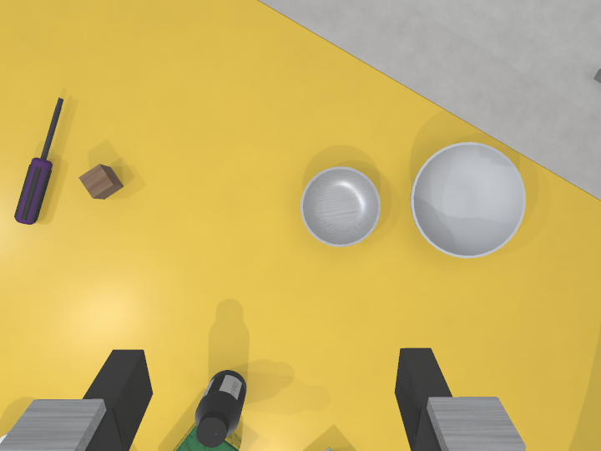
1. Guess how far the bowl at (340, 206) is from the lens. [cm] Answer in a sentence.
From the look of it, the bowl at (340, 206) is 47.5 centimetres from the camera.
2. Between the screwdriver at (37, 179) and the bottle at (220, 407), how far is it, in cm? Answer in a sentence.
distance from the bottle at (220, 407) to the screwdriver at (37, 179) is roughly 32.9 centimetres
3. Camera-to-bottle at (220, 407) range, in cm? Answer in a sentence.
The camera sees the bottle at (220, 407) at a depth of 40.0 centimetres.
4. Estimate depth: the screwdriver at (37, 179). [cm] Answer in a sentence.
The screwdriver at (37, 179) has a depth from the camera of 44.8 centimetres.
5. Is the separation between the cube at (101, 182) and the camera under 80 centimetres?
yes
6. Work out how far point (442, 68) is from the camera's viewpoint. [cm] Answer in a sentence.
Measured from the camera, point (442, 68) is 125.5 centimetres away.
7. please estimate depth for point (347, 47)
[cm] Answer in a sentence.
The depth of point (347, 47) is 124.6 centimetres.
